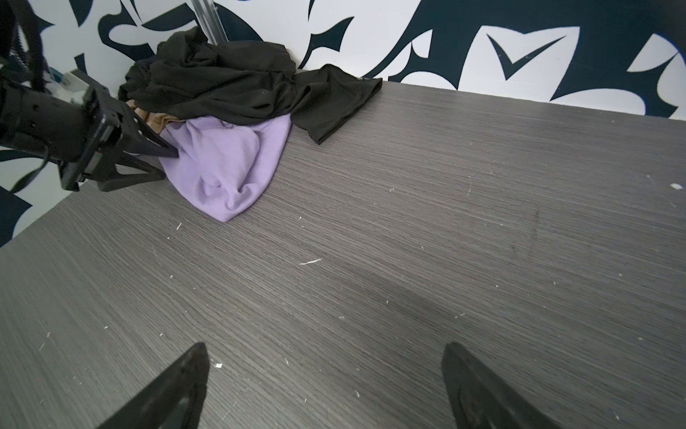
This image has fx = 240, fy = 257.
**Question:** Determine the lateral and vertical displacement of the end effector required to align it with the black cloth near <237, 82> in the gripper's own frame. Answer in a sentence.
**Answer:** The in-plane displacement from the gripper axis to the black cloth near <237, 82> amounts to 0.141 meters to the left and 0.093 meters up.

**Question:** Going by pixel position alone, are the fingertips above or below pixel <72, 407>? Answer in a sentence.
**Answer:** In the image, the fingertips are above pixel <72, 407>.

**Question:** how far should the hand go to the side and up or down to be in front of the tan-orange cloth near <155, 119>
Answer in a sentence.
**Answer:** The horizontal and vertical correction to target the tan-orange cloth near <155, 119> is 0.263 meters to the left and 0.045 meters up.

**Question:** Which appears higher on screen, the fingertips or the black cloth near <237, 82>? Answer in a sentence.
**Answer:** In the image, the black cloth near <237, 82> appears higher than the fingertips.

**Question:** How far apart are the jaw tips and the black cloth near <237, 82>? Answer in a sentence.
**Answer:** The gap between the jaw tips and the black cloth near <237, 82> is about 0.413 meters.

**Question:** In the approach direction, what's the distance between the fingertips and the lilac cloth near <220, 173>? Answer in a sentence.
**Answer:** The approach-axis offset between the TCP and the lilac cloth near <220, 173> is 0.219 meters.

